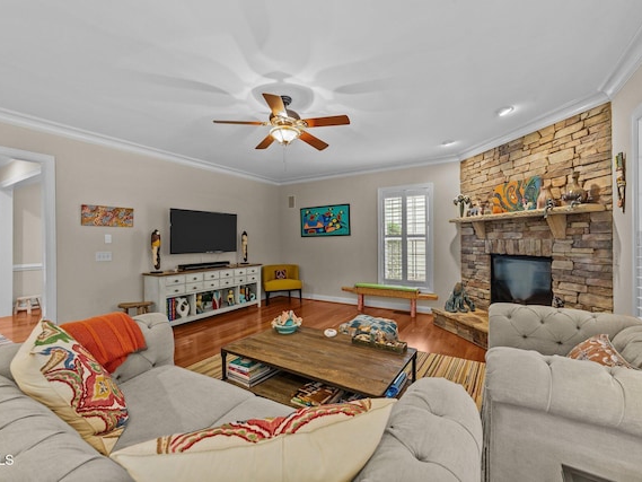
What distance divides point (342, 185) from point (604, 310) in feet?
13.3

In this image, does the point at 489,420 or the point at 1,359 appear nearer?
the point at 489,420

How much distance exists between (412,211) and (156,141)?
3.83 meters

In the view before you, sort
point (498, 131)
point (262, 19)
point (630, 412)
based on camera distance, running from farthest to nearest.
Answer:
point (498, 131), point (262, 19), point (630, 412)

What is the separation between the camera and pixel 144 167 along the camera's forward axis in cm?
413

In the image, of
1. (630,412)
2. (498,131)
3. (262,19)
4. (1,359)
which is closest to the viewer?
(630,412)

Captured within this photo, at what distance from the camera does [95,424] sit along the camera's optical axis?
1.16 metres

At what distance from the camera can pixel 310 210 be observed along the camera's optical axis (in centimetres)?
583

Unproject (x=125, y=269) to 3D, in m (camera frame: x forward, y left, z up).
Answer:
(3.98, 2.55, -0.37)

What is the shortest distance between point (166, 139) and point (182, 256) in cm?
175

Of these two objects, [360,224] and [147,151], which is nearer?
[147,151]

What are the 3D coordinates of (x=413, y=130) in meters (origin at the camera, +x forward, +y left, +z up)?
(3.33, -1.09, 1.29)

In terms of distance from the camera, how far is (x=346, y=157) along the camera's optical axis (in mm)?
4456

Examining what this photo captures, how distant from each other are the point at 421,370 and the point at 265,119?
2.93 metres

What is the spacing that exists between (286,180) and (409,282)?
3.17 meters

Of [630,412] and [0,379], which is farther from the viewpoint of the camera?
[0,379]

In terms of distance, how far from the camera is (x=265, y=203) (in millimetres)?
5960

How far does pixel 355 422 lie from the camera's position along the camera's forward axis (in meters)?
0.68

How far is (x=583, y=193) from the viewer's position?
8.25 feet

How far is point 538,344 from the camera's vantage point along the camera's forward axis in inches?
69.5

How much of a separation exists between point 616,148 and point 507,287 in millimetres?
1866

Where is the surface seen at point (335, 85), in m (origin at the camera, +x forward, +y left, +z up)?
(2.36, -0.13, 1.27)

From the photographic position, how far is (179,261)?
15.0ft
